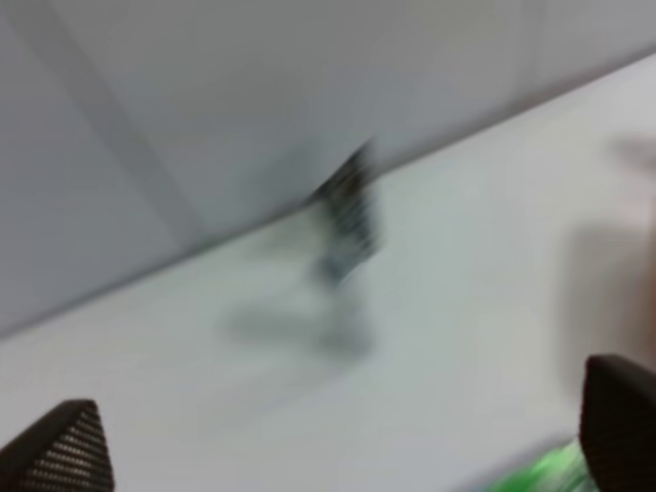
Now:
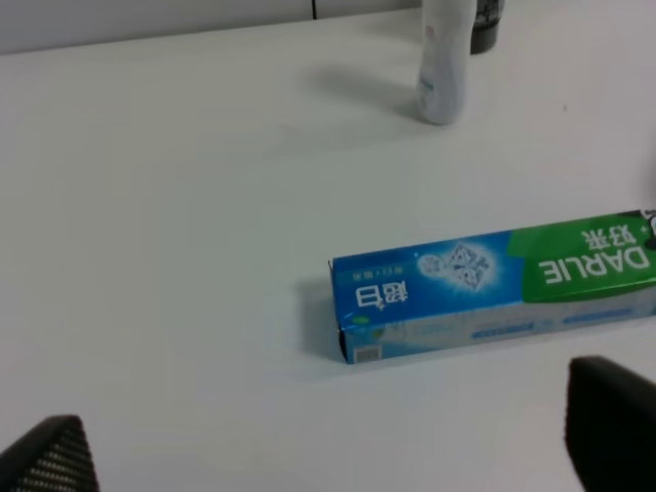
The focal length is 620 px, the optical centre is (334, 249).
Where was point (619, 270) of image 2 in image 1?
out of view
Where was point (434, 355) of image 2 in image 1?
out of view
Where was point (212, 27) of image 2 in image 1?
[60, 310]
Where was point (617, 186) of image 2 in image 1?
[504, 421]
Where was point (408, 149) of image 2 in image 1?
[307, 429]
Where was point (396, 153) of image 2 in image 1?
[297, 439]
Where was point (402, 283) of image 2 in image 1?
out of view
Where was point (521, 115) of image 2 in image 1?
[398, 350]
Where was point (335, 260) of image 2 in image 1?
out of view
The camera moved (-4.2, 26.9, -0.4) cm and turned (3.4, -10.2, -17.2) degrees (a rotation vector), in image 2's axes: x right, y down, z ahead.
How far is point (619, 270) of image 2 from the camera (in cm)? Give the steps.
Match in image 1: out of view, so can't triangulate
Estimated depth ≈ 37.4 cm
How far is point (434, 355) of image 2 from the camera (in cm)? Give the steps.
Match in image 1: out of view, so can't triangulate
Estimated depth ≈ 39.6 cm
